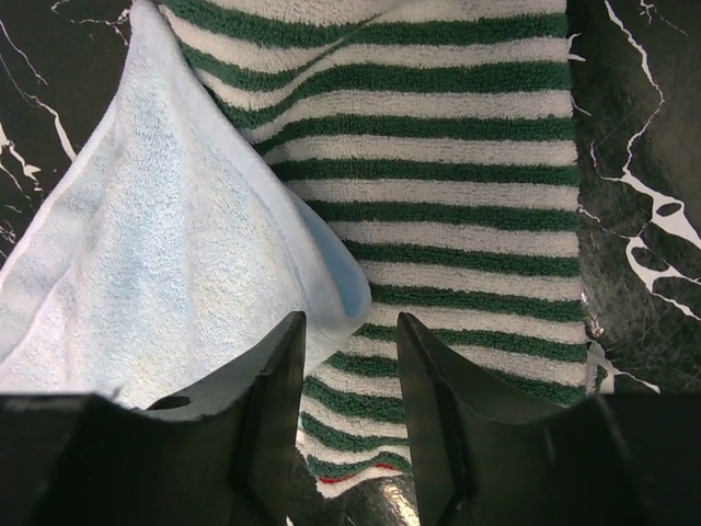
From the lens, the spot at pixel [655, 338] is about 7 inches away.
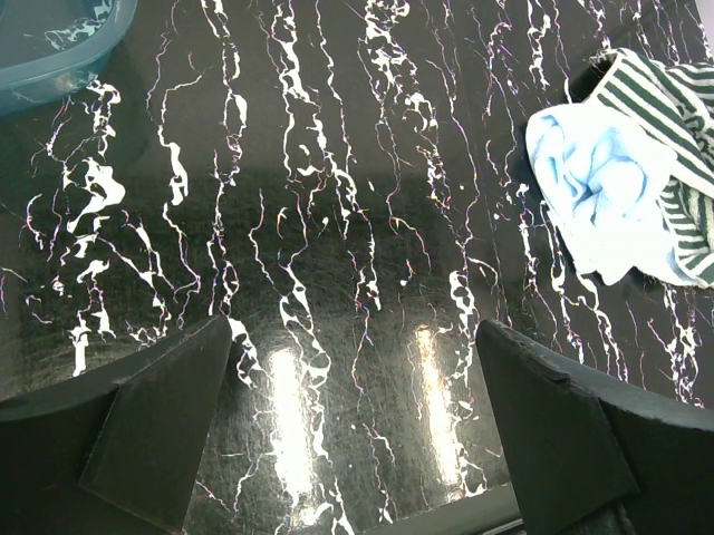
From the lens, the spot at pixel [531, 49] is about 21 inches away.
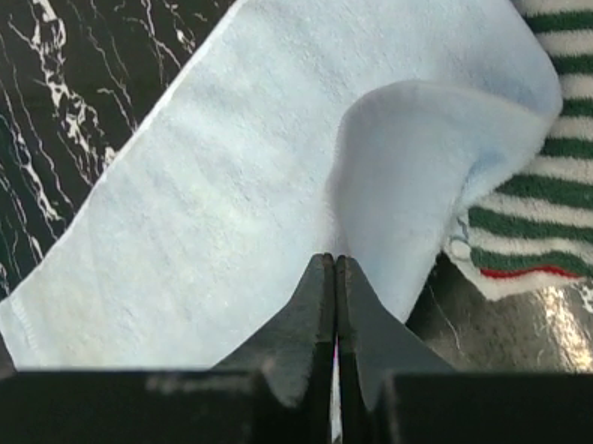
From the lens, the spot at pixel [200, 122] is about 15 inches away.
